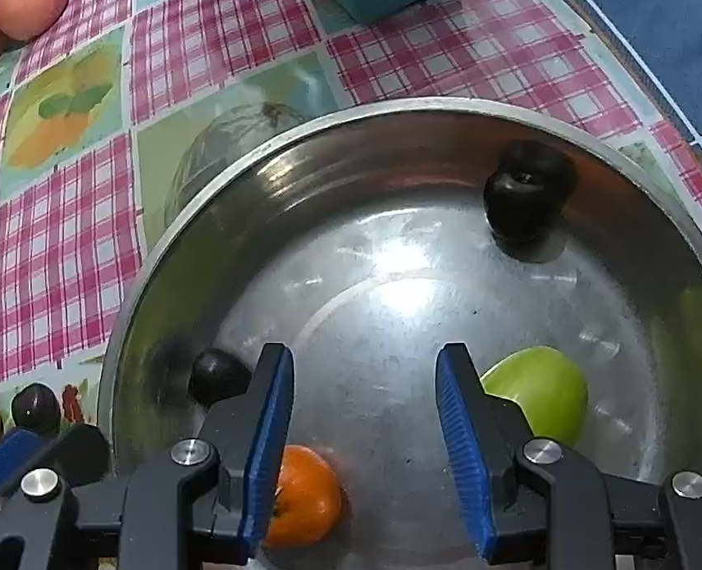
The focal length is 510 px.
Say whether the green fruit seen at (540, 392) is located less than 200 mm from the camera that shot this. yep
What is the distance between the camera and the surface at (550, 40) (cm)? 22.0 cm
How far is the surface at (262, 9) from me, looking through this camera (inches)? 10.8 in
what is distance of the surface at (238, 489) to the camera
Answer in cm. 7.6 cm
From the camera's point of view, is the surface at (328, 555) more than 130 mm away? yep
